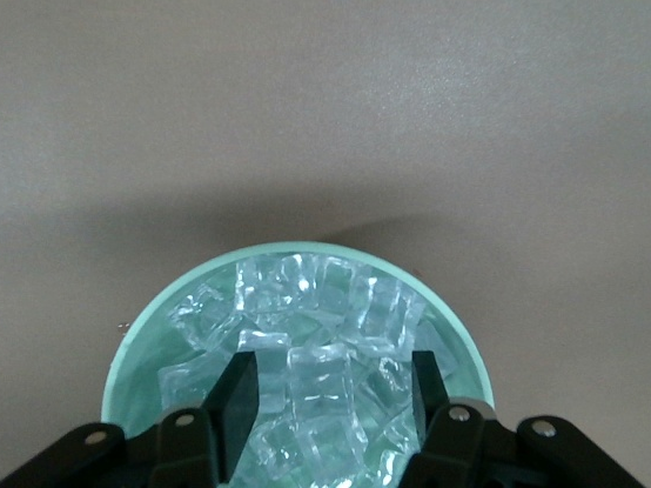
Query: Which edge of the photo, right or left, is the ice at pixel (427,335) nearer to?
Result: Right
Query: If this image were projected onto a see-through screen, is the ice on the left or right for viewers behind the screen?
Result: Left
